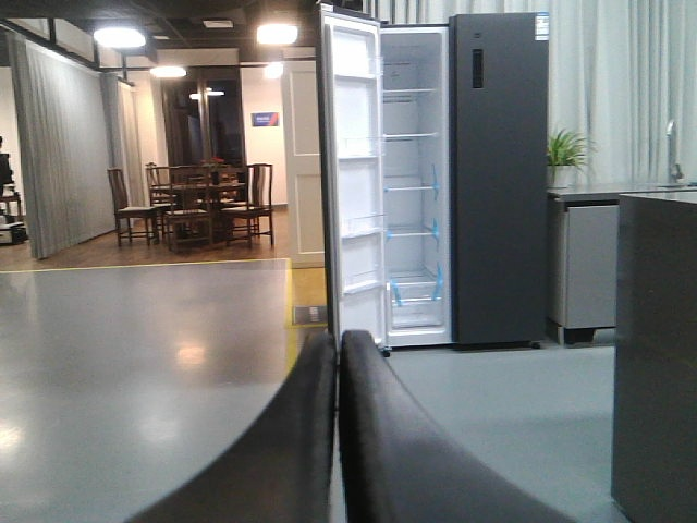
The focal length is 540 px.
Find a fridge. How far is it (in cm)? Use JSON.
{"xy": [433, 218], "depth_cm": 299.0}
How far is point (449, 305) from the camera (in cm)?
288.2
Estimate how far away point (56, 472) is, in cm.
188.1
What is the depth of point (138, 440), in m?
2.067
